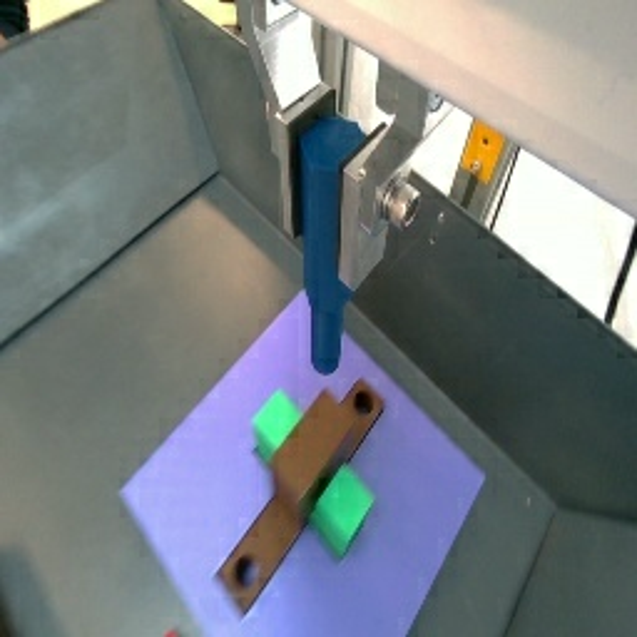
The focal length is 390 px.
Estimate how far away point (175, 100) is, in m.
0.547
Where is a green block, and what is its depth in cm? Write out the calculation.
Pixel: (339, 513)
Edge pixels: (324, 539), (359, 482)
Size in pixels = √((359 − 324)² + (539 − 482)²) = 67 px
Actual size ≈ 5.2 cm
Depth = focal length × actual size ÷ size in pixels = 390 × 5.2 ÷ 67 = 30.3 cm
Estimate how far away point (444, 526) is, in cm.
33.1
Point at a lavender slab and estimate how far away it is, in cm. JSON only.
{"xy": [200, 491], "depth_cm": 33.7}
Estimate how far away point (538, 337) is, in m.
0.353
